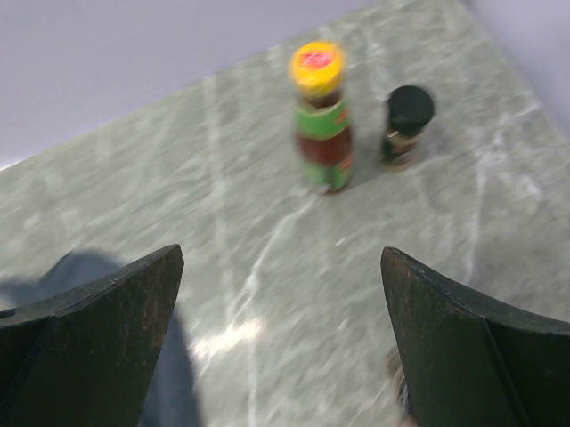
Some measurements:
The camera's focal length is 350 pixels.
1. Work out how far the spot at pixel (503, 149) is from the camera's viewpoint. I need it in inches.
14.8 in
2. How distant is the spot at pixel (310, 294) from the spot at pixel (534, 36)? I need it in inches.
15.1 in
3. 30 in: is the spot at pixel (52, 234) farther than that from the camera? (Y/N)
N
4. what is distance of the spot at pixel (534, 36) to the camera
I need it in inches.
15.5 in
